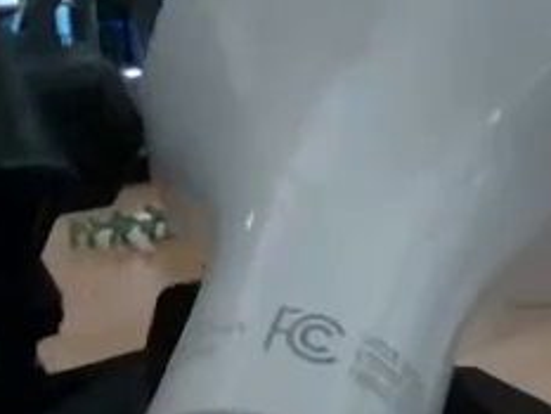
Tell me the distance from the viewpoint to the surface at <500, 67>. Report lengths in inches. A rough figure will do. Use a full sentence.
Seen from the camera, the surface at <500, 67> lies at a depth of 4 in.

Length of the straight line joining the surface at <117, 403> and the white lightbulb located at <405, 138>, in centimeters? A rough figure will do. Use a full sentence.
The estimated distance from the white lightbulb located at <405, 138> to the surface at <117, 403> is 5 cm.

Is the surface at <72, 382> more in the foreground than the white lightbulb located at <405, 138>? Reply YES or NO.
NO

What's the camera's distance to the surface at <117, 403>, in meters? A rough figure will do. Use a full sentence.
The camera sees the surface at <117, 403> at a depth of 0.09 m.

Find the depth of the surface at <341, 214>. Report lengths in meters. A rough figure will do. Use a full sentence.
The z-distance from the camera to the surface at <341, 214> is 0.10 m.

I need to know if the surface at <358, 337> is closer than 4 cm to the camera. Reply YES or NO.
NO

